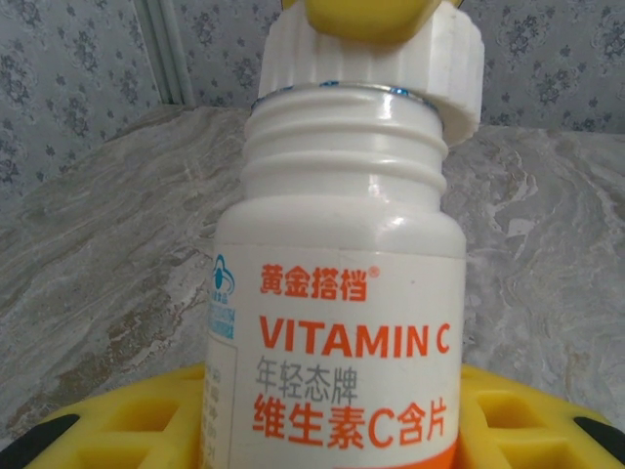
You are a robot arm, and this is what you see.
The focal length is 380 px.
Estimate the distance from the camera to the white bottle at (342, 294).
49 millimeters
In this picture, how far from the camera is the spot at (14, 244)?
344 millimeters
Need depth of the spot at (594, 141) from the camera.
471 millimeters
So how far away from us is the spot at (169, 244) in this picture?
338 millimeters
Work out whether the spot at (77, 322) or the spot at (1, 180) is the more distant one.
The spot at (1, 180)
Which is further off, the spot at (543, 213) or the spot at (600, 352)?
The spot at (543, 213)
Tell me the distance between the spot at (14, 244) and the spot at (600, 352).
473 millimeters
